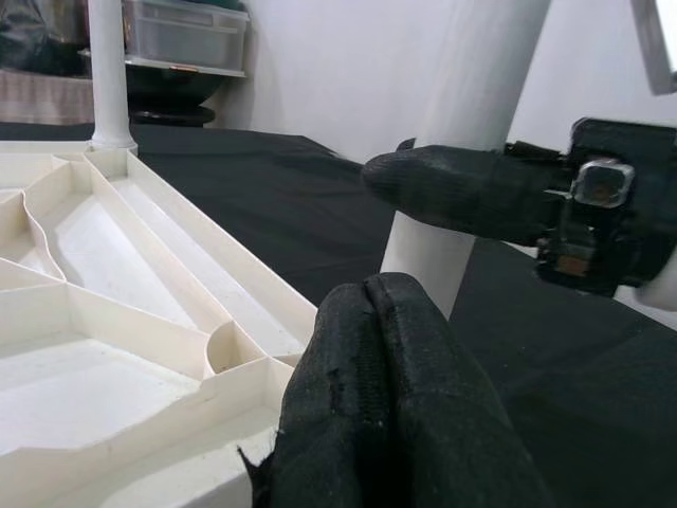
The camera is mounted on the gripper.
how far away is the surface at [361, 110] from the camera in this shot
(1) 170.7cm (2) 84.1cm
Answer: 2
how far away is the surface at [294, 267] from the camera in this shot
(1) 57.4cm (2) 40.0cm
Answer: 2
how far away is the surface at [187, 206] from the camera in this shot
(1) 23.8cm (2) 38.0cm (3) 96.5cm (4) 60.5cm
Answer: 2
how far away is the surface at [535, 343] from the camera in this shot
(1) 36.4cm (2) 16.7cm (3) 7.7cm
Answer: 1
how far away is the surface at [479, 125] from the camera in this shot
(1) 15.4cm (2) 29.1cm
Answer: 1
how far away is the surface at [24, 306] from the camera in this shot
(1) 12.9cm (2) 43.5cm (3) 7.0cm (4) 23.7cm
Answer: 4
